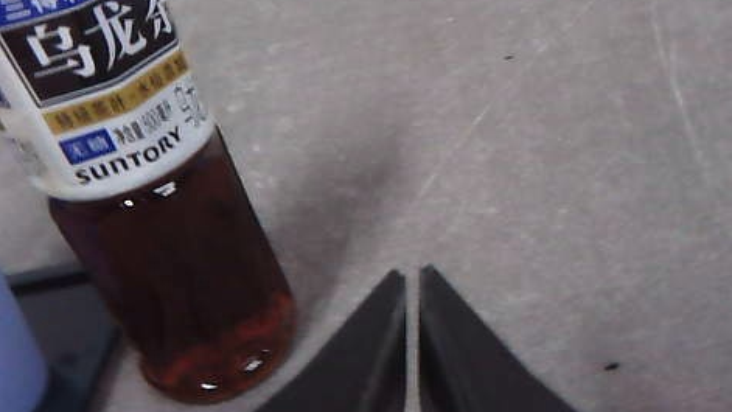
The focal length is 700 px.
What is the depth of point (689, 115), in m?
0.357
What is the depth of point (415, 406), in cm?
24.5
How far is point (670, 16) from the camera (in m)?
0.454
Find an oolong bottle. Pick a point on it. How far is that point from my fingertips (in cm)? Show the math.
Where the fingertips would meet: pixel (414, 292), depth ≈ 12.3 cm
Oolong bottle: pixel (117, 111), depth ≈ 20.5 cm
Ahead = object depth − fingertip depth = 20.5 − 12.3 = 8.2 cm
Right of the fingertips ≈ -8.6 cm
Down from the fingertips ≈ -3.3 cm
Straight-line distance = √(ahead² + right² + down²) = √(8.2² + (-8.6)² + (-3.3)²) = 12.3 cm
